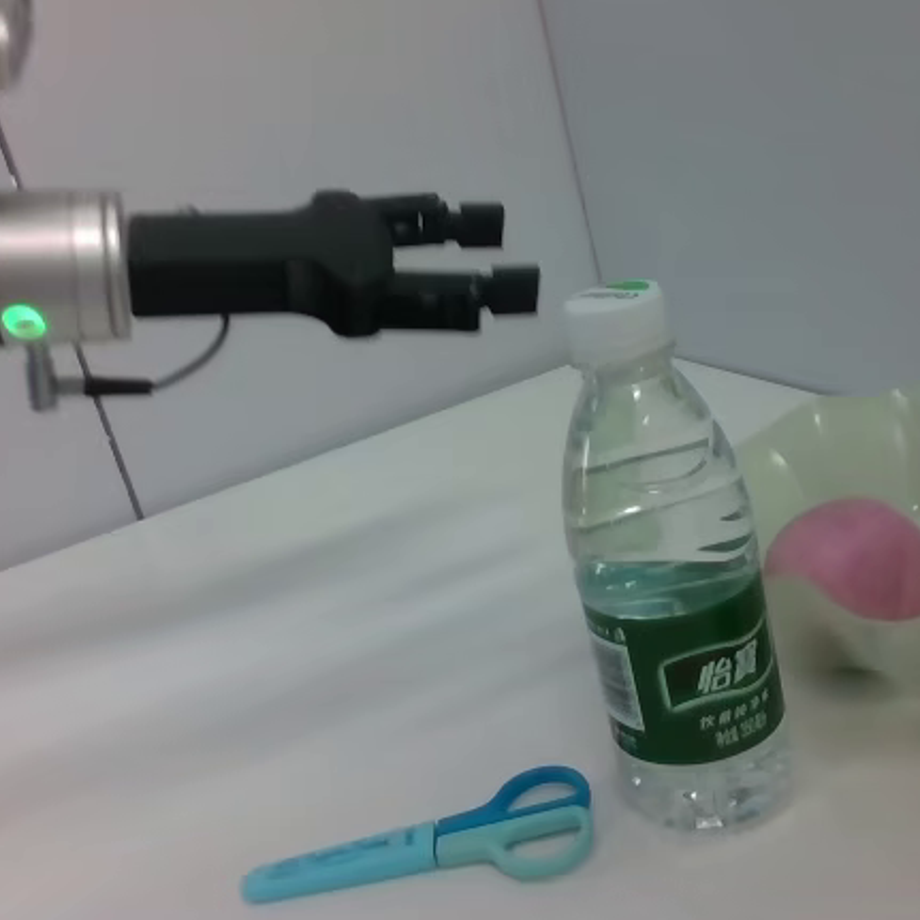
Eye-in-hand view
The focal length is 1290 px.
| the bottle - width | 6 cm |
| camera depth of the bottle | 39 cm |
| the bottle longest dimension | 18 cm |
